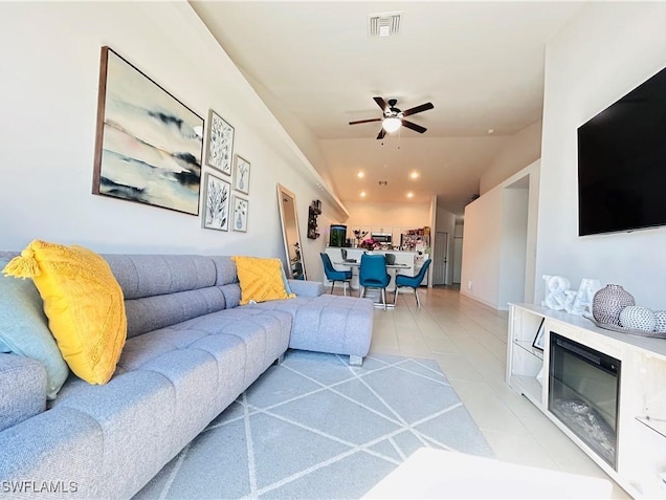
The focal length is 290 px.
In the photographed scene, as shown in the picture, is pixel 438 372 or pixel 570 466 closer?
pixel 570 466

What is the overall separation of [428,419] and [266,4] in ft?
11.2

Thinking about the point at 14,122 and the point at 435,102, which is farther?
the point at 435,102

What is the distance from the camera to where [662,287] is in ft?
5.08

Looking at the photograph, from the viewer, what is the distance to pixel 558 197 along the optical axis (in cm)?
249

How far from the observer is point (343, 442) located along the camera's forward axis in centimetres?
134

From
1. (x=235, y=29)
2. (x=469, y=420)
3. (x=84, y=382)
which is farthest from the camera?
(x=235, y=29)

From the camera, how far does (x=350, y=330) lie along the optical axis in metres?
2.26

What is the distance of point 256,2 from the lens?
2.51m

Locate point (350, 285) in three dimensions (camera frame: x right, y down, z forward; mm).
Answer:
(421, 871, 7009)

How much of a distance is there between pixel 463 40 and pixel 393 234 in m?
7.50

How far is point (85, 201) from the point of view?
1.61 meters

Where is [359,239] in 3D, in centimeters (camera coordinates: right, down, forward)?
(95, -37, 1018)

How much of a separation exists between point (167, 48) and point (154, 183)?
1.04m

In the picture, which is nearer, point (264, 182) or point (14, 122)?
point (14, 122)

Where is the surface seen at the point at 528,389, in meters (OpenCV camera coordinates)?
(1.27, 0.91, 1.88)

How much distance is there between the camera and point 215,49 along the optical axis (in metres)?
2.34

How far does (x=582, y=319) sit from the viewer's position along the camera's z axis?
162 centimetres

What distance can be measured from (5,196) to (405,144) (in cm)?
641

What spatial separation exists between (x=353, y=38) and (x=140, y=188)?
8.21 ft

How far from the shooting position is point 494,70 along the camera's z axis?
11.3ft

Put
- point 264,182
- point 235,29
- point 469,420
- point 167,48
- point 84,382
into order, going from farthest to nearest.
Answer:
point 264,182
point 235,29
point 167,48
point 469,420
point 84,382

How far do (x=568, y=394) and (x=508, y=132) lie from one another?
5.35 metres
